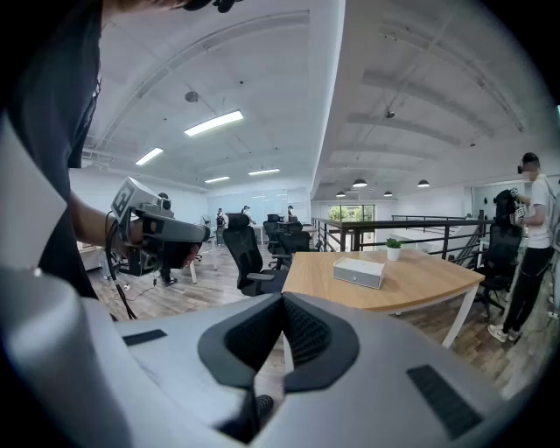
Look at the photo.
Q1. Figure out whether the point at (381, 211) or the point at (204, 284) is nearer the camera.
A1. The point at (204, 284)

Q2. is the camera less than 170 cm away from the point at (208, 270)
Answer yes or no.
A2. No

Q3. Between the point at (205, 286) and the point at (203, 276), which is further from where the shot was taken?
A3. The point at (203, 276)

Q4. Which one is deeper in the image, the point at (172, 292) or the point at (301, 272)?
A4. The point at (172, 292)

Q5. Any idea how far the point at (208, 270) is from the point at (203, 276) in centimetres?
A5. 29 cm

